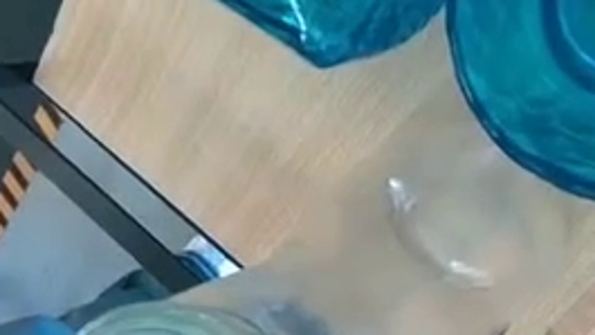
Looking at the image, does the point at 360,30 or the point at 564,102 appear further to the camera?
the point at 360,30

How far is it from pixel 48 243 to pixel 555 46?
1.619 metres

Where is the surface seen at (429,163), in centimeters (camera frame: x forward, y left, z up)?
(22.1, -3.9, 0.1)

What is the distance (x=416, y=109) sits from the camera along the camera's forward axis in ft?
0.723

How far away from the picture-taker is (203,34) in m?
0.248

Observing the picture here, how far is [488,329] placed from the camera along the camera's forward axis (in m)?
0.219

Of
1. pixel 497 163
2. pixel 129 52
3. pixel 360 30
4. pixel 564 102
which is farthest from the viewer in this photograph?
pixel 129 52

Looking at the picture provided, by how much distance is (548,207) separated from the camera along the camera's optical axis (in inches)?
8.15

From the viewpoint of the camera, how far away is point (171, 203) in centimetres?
26.6

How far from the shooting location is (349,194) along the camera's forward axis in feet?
0.766

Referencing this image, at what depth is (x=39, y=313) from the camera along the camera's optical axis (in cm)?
165.8

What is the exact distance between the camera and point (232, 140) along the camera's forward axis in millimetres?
250

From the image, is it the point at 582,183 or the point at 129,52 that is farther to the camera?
the point at 129,52

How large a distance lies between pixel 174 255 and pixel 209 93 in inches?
2.19

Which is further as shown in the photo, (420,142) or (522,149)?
(420,142)

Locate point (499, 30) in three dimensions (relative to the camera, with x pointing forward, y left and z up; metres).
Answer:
(0.112, -0.030, 0.020)

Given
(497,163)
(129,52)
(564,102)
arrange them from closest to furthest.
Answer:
(564,102), (497,163), (129,52)

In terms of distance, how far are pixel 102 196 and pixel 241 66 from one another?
0.062 meters

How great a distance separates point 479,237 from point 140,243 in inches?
4.17

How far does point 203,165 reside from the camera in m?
0.257

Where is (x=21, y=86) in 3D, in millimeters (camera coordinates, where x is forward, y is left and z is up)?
(267, 100, 29)
